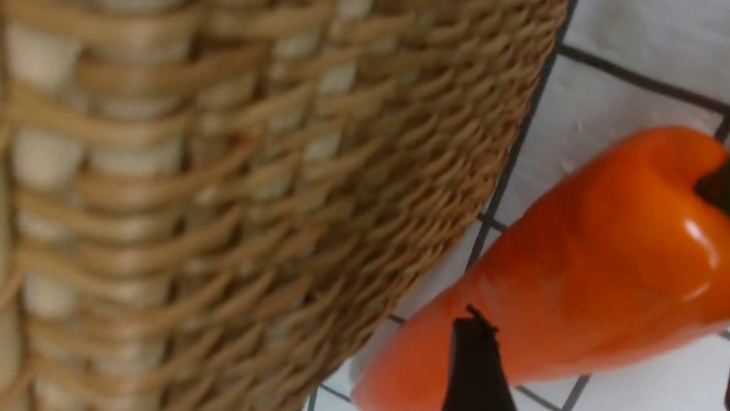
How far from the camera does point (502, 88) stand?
0.376ft

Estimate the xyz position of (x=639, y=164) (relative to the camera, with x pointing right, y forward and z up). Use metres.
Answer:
(0.050, 0.113, 0.007)

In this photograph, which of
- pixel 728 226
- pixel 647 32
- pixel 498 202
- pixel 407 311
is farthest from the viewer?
pixel 407 311

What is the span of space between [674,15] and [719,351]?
79 mm

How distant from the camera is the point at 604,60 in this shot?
0.442ft

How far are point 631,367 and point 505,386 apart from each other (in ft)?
0.278

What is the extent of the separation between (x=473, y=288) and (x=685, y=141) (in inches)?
2.21

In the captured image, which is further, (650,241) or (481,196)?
(481,196)

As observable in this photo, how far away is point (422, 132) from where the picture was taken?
9.6 centimetres

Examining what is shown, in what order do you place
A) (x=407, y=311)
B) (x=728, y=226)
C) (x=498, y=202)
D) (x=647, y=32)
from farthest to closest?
1. (x=407, y=311)
2. (x=498, y=202)
3. (x=647, y=32)
4. (x=728, y=226)

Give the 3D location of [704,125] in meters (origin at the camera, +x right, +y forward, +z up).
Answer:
(0.071, 0.130, 0.017)

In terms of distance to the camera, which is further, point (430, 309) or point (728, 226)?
point (430, 309)

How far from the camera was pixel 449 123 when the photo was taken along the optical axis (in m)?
0.102

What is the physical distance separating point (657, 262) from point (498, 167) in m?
0.046

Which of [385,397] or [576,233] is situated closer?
[576,233]

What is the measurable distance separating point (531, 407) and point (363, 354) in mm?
56

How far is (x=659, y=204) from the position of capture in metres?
0.109

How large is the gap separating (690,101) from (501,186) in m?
0.047

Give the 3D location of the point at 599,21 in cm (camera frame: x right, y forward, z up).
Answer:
(5.0, 13.2, 3.9)

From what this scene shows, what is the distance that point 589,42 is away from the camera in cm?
13.5

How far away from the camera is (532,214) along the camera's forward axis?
0.430ft

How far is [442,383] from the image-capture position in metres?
0.164

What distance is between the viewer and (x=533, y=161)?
0.498 ft
